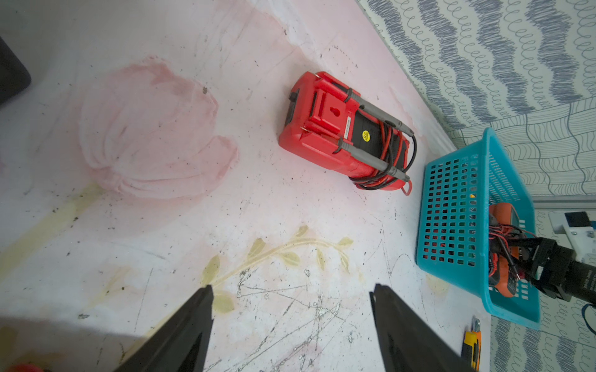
What is the remaining forward travel for the fingers to reach the red multimeter at [342, 132]?

The red multimeter at [342, 132]: 6.3 inches.

How far must I translate sideways so my jaws align with the red multimeter at [342, 132]?

For the red multimeter at [342, 132]: 2.0 inches to the right.

how about the red multimeter at [342, 132], up or down from the tool axis in the gripper cam?

Up, in the camera frame.

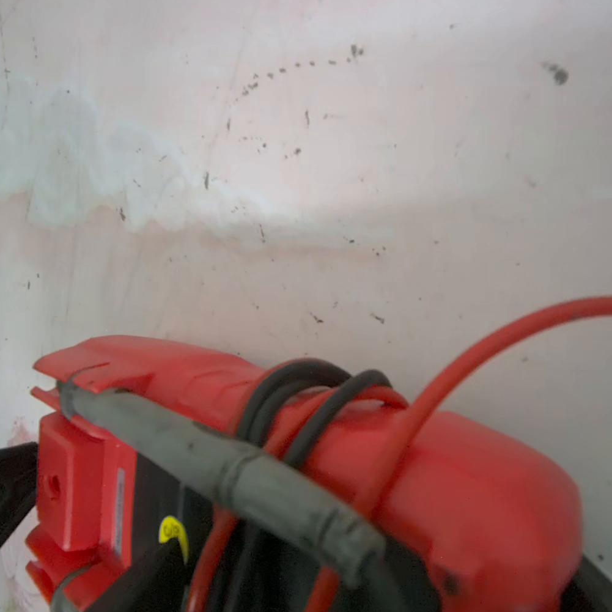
How far must I translate sideways so my jaws align with the multimeter at [468, 475]?

For the multimeter at [468, 475]: 0.7 inches to the right.

how about the multimeter at [468, 475], up or down from the tool axis in the gripper cam?

Up, in the camera frame.

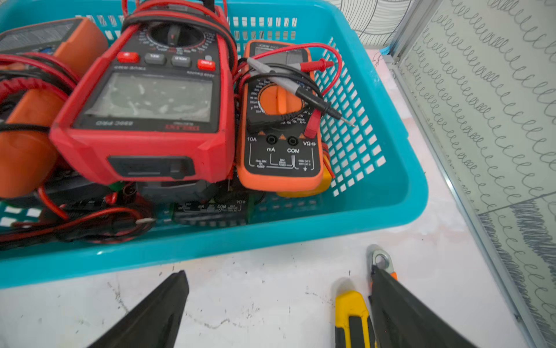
How far must I translate sideways so my jaws align with the red multimeter at [151, 121]?

For the red multimeter at [151, 121]: 2.5 inches to the left.

how about the yellow utility knife at [352, 316], up or down from the tool axis in the gripper cam?

Down, in the camera frame.

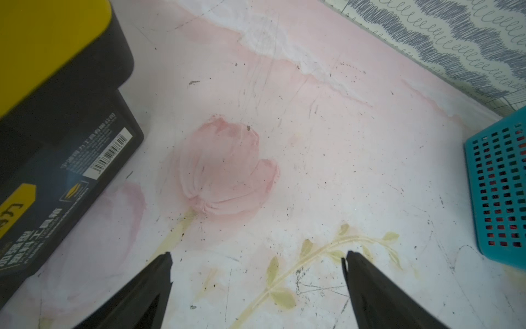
How far must I translate sideways so my jaws align with the yellow toolbox at [43, 56]?

For the yellow toolbox at [43, 56]: 3.0 inches to the left.

how about the yellow toolbox at [43, 56], up or down from the tool axis in the gripper cam?

Up, in the camera frame.

